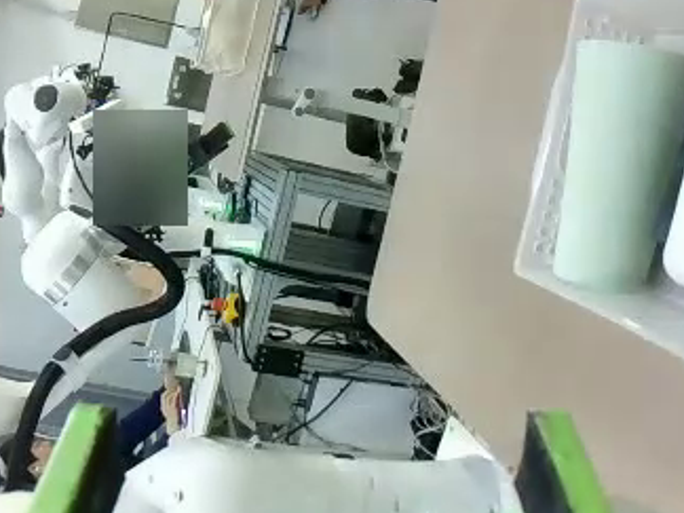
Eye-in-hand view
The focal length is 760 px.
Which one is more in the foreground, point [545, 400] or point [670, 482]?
point [670, 482]
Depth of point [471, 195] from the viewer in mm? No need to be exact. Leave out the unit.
641
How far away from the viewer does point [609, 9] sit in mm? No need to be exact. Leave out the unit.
468
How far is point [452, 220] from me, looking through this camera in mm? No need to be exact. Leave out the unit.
662
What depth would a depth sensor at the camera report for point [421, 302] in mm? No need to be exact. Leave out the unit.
694
